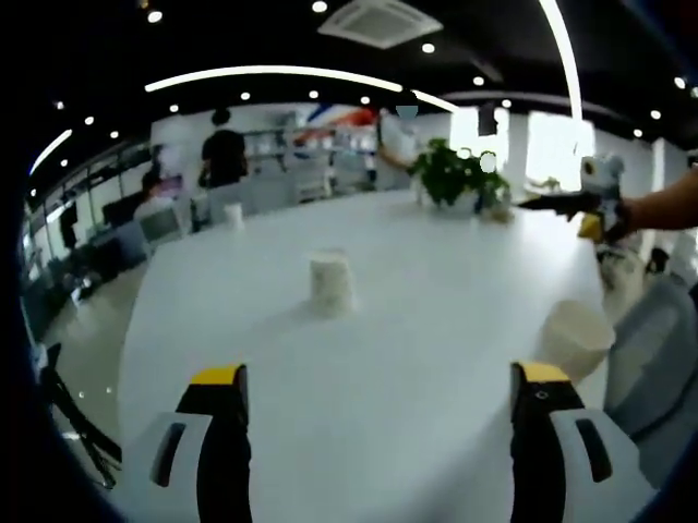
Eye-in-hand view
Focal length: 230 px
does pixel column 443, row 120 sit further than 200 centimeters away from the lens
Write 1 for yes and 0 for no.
1
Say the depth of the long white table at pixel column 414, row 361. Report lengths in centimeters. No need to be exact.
That's 25 centimeters.
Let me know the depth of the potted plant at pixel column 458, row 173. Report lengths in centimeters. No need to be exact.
73 centimeters from the camera.
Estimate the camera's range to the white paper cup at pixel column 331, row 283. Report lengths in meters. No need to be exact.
Maybe 0.31 meters.
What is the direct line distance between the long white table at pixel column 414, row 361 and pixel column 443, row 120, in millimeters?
Estimated: 6456 millimeters.
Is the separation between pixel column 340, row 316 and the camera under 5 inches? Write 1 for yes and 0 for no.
0
